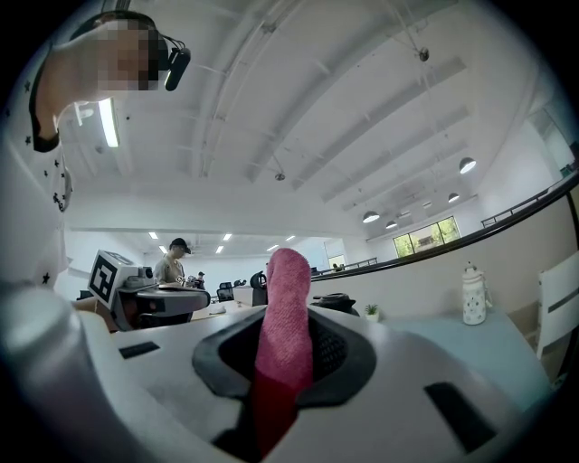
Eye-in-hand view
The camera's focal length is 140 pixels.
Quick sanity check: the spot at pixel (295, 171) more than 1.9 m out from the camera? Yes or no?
yes
